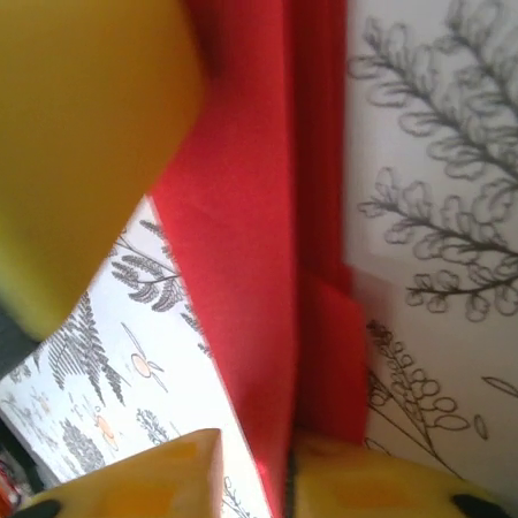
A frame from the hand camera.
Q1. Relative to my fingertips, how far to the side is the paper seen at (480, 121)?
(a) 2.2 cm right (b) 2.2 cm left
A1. a

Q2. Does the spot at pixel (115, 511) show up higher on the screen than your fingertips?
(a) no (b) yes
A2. a

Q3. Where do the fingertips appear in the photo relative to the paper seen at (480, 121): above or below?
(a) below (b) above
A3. a

